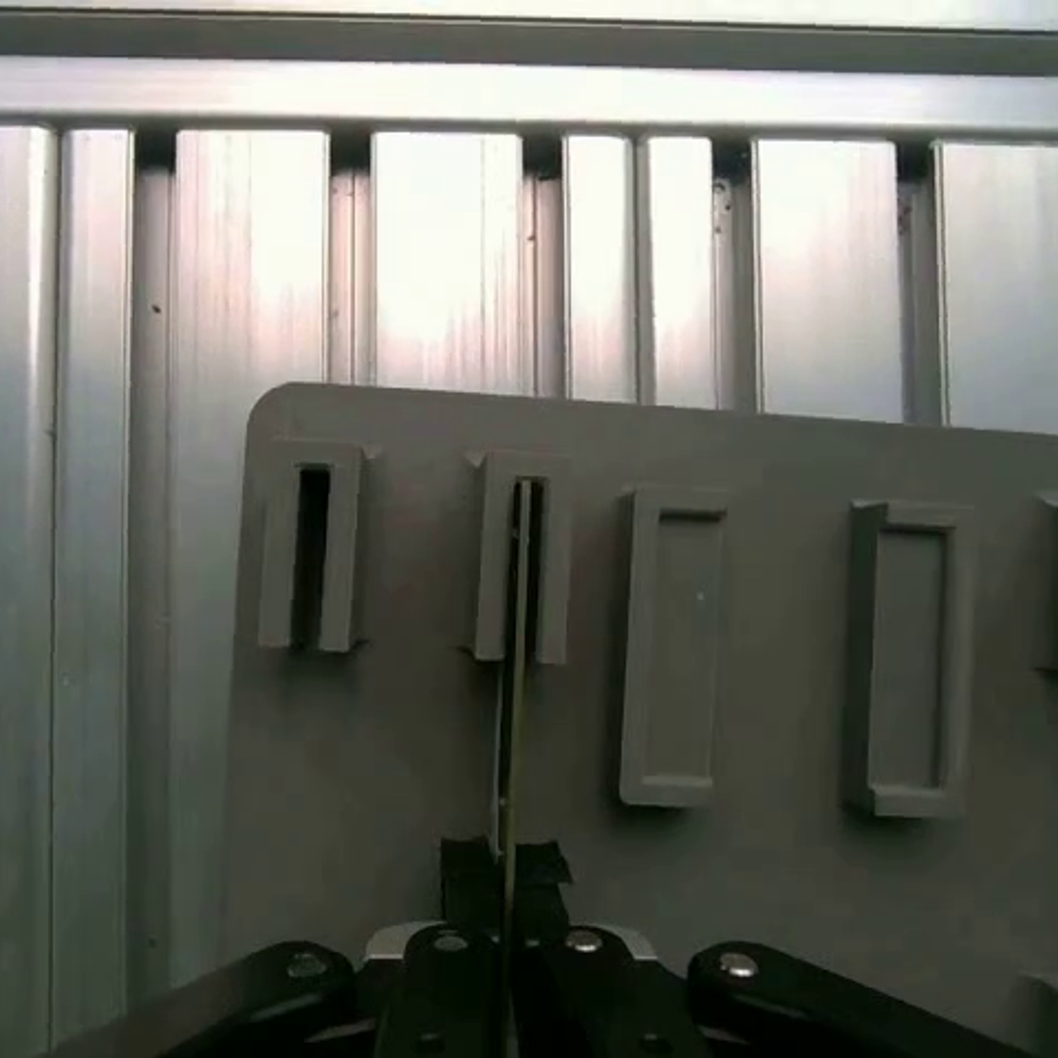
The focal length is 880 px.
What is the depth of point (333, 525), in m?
0.155
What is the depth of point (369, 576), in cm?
16.6
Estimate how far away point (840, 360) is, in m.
0.180
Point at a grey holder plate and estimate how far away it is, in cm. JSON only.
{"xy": [825, 737], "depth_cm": 17.0}
